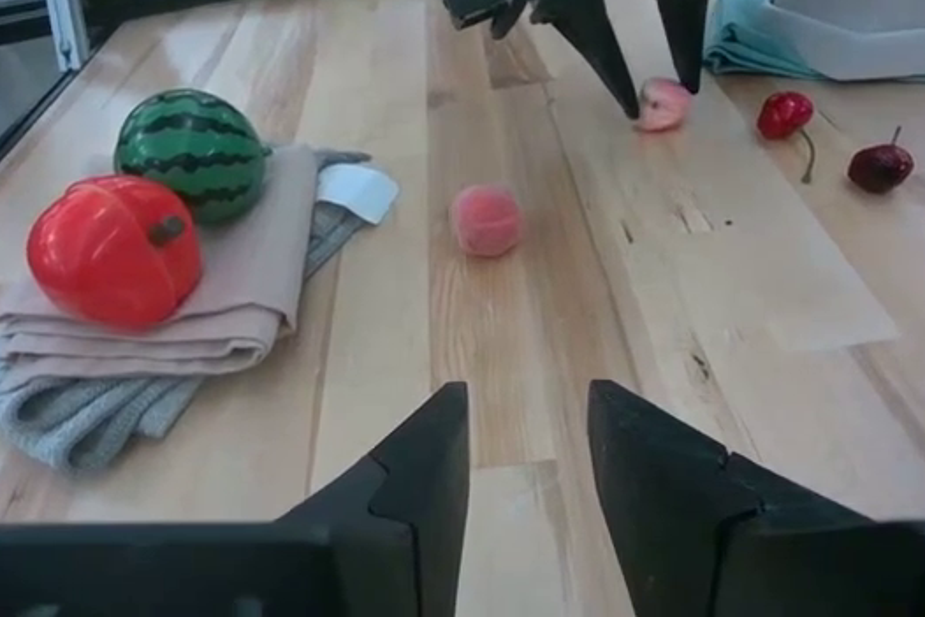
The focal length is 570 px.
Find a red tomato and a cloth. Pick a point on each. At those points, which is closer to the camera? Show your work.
Red tomato: pixel (115, 264), depth ≈ 20.4 cm
Cloth: pixel (744, 51), depth ≈ 33.3 cm
Compare the depths: 20.4 < 33.3
Closer to the camera: red tomato
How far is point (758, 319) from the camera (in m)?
0.220
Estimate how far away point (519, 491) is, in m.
0.189
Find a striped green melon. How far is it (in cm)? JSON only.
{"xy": [189, 145], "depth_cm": 23.6}
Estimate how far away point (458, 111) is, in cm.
36.0
